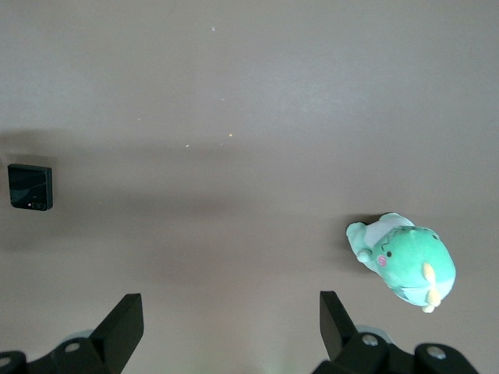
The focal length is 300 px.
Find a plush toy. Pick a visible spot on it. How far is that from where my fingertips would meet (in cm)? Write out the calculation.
Where the fingertips would meet: at (231, 298), depth: about 16.4 cm
Plush toy: at (409, 256), depth: about 40.7 cm
Ahead = object depth - fingertip depth = 40.7 - 16.4 = 24.3 cm
Right of the fingertips: about 22.6 cm
Down from the fingertips: about 3.3 cm
Distance = sqrt(ahead^2 + right^2 + down^2) = sqrt(24.3^2 + 22.6^2 + 3.3^2) = 33.3 cm
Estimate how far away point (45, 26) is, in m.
0.510
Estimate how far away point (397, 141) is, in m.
0.534
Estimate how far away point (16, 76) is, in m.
0.531
